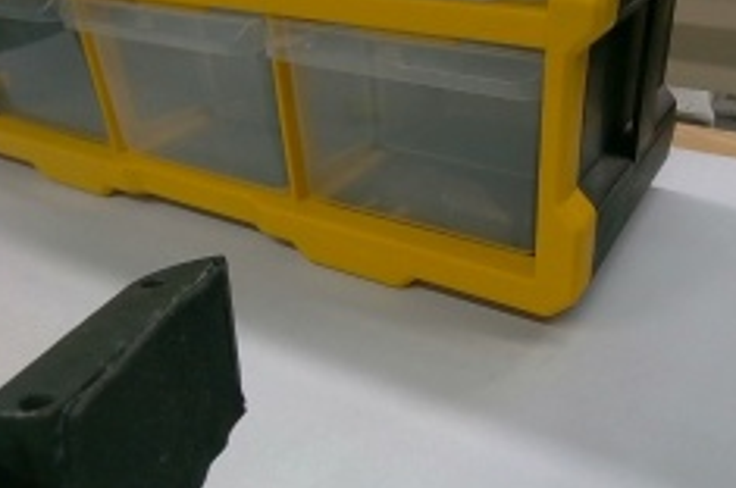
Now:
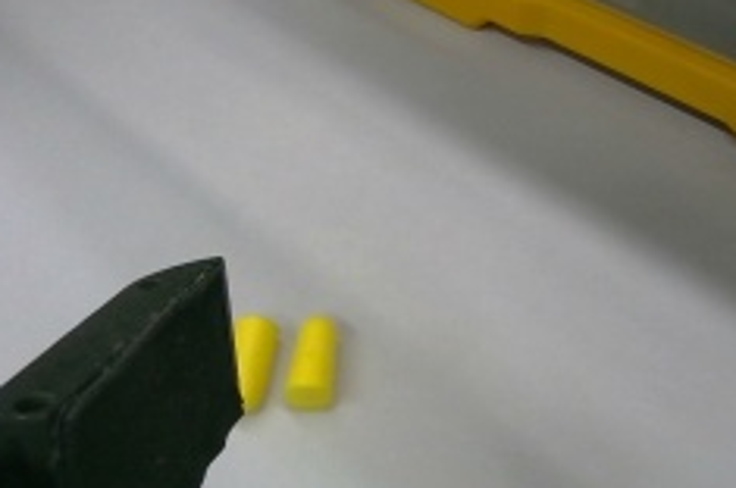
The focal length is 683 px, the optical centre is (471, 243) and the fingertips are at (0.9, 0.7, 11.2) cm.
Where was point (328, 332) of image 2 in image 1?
out of view
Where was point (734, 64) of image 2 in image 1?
[251, 184]
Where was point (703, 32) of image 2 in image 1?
[231, 168]
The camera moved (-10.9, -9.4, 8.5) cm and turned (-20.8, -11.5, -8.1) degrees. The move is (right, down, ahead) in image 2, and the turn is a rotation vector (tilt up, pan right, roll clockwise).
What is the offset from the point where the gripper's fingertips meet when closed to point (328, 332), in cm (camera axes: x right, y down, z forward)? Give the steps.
Match in image 1: out of view, so can't triangulate
Depth by eye ≈ 17.8 cm
Right of the camera = (x - centre x) * depth / focal length = (328 - 471) * 17.8 / 683 = -3.7 cm
Down from the camera = (y - centre y) * depth / focal length = (332 - 243) * 17.8 / 683 = 2.3 cm
From the fingertips = (right, down, depth) - fingertips = (-3.7, 2.3, 17.8) - (0.9, 0.7, 11.2) = (-4.6, 1.6, 6.6) cm
Would closing now pinch that exact spot? no
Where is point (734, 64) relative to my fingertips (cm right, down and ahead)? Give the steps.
Match in image 1: (251, 184)
Lens distortion: small
Corrected for the turn = (251, 184) rotated by (20.8, 11.5, 8.1) degrees = (410, -101)
Parallax in x = 410 - 734 = -324 px
Pixels from centre = 410 - 471 = -61 px
Depth = (focal length * move right - pixels from centre * move ahead) / parallax = (683 * (-10.9) - (-61) * 8.5) / (-324) = (-7444.7 - (-518.5)) / (-324) = -6926.2 / (-324) = 21.4 cm
Right of the camera = (x - centre x) * depth / focal length = (734 - 471) * 21.4 / 683 = 8.2 cm
Down from the camera = (y - centre y) * depth / focal length = (64 - 243) * 21.4 / 683 = -5.6 cm
From the fingertips = (right, down, depth) - fingertips = (8.2, -5.6, 21.4) - (0.9, 0.7, 11.2) = (7.3, -6.3, 10.2) cm
Would closing now pinch that exact spot? no
